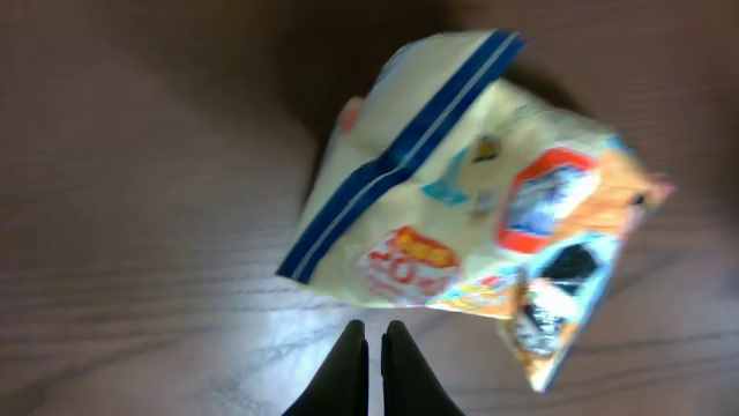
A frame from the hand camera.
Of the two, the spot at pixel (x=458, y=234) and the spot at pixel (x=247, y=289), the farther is the spot at pixel (x=247, y=289).
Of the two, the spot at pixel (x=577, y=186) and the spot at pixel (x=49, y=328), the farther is the spot at pixel (x=49, y=328).
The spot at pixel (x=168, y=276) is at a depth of 0.193 m.
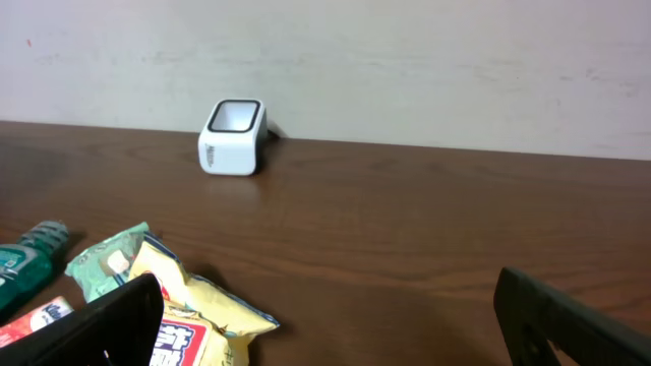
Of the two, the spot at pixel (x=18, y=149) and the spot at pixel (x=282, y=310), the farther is the spot at pixel (x=18, y=149).
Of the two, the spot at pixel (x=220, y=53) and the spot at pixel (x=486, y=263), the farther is the spot at pixel (x=220, y=53).
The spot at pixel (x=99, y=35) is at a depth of 0.594 m.
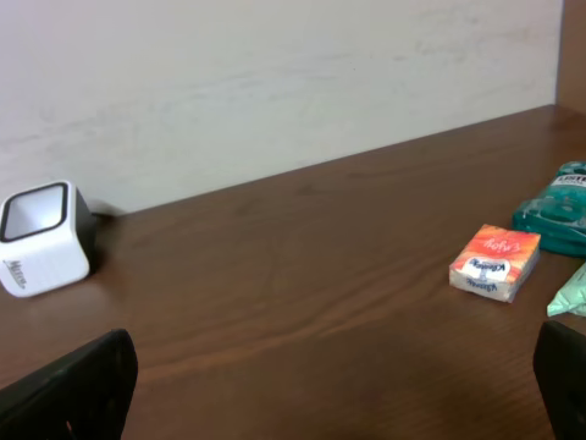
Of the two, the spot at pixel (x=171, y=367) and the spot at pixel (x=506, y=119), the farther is the spot at pixel (x=506, y=119).
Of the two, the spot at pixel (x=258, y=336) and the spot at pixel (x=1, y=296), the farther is the spot at pixel (x=1, y=296).
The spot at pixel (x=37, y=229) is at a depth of 0.456 m.
